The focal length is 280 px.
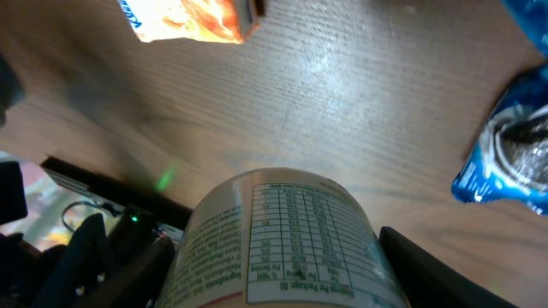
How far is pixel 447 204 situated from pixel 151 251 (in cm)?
21.2

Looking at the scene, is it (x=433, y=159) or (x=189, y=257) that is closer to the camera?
(x=189, y=257)

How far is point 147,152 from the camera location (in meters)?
0.320

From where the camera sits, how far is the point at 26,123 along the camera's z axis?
390 millimetres

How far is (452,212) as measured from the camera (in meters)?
0.213

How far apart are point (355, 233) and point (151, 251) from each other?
59 millimetres

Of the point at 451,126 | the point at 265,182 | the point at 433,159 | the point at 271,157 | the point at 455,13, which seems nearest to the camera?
the point at 265,182

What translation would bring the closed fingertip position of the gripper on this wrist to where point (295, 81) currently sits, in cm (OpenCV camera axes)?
(1.6, -8.1, 8.4)

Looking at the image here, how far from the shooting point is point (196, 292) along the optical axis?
2.41 inches

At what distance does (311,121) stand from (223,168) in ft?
0.410

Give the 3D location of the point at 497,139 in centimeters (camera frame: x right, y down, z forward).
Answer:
(10.8, -0.6, 13.2)

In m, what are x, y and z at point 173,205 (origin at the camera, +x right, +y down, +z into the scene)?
(-0.145, 0.079, 0.411)

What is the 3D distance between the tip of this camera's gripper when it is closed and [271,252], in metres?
0.032

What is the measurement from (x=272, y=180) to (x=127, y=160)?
0.329m

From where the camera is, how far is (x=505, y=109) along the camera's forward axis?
13.0 cm

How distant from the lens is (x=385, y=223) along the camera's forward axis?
0.254 m

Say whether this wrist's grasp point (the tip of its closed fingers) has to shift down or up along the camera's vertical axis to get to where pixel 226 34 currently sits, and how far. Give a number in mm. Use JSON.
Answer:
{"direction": "up", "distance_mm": 95}

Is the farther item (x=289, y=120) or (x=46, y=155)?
(x=46, y=155)

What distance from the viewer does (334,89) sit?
17.3 centimetres

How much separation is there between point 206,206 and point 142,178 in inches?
13.13

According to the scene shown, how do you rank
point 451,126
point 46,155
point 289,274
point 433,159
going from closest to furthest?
point 289,274, point 451,126, point 433,159, point 46,155

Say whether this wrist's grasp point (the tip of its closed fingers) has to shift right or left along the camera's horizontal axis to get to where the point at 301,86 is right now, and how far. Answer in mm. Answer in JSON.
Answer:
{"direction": "right", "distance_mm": 20}

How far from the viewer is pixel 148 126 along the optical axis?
281mm

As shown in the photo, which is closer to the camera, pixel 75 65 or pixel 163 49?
pixel 163 49

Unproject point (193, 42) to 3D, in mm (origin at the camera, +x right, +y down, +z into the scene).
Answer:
(-52, -74, 185)

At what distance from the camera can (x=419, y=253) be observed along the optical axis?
7.4 centimetres

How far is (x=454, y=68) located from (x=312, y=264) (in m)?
0.131
